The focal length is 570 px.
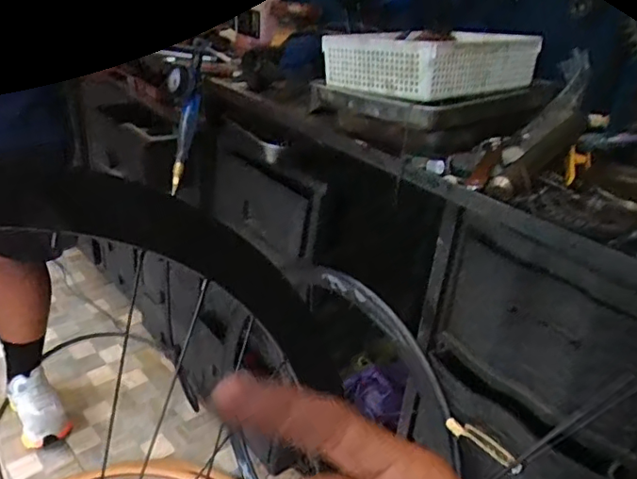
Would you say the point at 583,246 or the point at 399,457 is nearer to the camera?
the point at 399,457

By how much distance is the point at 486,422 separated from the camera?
2.711 feet

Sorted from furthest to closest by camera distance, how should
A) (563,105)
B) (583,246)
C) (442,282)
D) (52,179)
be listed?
(52,179), (563,105), (442,282), (583,246)

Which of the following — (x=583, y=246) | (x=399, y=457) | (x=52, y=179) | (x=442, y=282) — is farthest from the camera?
(x=52, y=179)

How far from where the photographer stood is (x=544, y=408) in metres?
0.78

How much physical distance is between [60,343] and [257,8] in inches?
45.96

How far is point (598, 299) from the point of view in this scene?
0.69 meters

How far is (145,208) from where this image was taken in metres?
1.27

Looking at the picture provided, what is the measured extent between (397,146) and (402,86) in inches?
3.67

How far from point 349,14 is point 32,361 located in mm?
1149

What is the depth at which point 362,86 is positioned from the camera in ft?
3.04

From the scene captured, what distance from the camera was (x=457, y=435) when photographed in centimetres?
84.3

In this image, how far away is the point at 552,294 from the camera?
2.456 feet

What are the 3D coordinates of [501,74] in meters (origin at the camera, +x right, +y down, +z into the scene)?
(0.311, -0.281, 0.963)

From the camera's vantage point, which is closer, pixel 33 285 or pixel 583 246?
pixel 583 246

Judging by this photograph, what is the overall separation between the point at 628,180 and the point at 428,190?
37.4 cm

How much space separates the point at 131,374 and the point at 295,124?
3.041 feet

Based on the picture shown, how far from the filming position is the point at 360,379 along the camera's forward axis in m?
1.16

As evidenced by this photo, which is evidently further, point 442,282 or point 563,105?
point 563,105

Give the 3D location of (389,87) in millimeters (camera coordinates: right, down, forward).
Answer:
(111, -238, 886)

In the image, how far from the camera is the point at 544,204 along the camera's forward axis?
72.5cm

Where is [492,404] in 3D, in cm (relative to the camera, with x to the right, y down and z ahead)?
(25.0, 23.6, 81.5)

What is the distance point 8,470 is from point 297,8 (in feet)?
4.32
